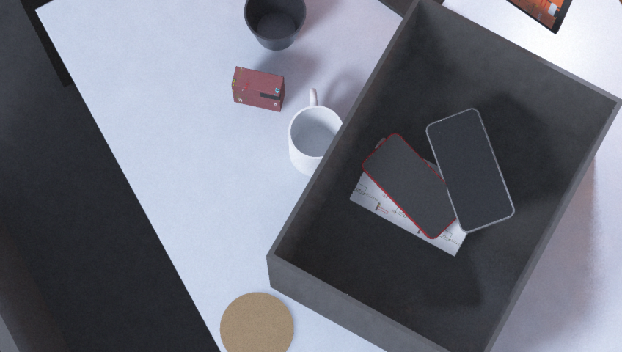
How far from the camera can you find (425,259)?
7.347ft

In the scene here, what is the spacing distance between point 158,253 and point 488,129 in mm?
852

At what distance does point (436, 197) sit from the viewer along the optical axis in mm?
2177

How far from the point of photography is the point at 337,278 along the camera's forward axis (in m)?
2.233

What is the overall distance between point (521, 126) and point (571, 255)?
0.644ft

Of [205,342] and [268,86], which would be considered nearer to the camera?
[268,86]

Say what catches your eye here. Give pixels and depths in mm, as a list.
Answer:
- cup (275, 21): 2323 mm
- box (258, 89): 2216 mm

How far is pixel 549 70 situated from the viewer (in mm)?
2092

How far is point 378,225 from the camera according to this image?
7.386 ft

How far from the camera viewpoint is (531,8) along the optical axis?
221.0 cm

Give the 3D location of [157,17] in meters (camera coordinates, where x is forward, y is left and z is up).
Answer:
(2.329, 0.221, 0.228)

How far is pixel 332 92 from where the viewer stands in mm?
2302

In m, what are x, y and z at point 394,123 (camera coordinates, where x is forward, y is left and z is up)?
(2.287, -0.119, 0.074)

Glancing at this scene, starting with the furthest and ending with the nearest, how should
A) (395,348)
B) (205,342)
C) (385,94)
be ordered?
(205,342) > (385,94) > (395,348)

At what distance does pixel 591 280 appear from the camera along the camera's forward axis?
7.333 ft

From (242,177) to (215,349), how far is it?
0.686 m

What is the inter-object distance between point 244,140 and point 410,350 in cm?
40.1
